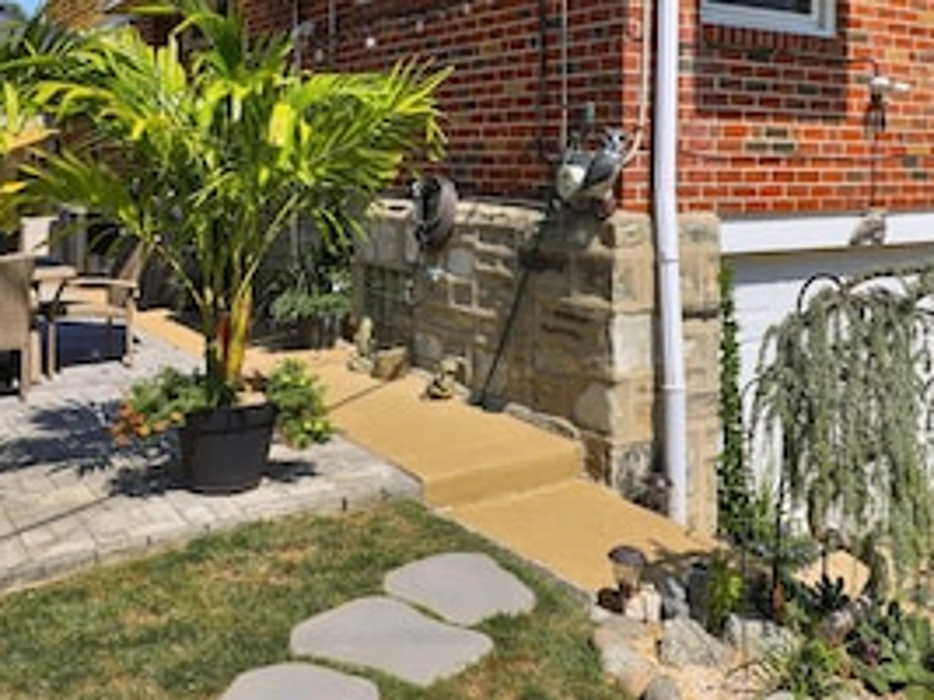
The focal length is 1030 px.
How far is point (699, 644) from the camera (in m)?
4.535
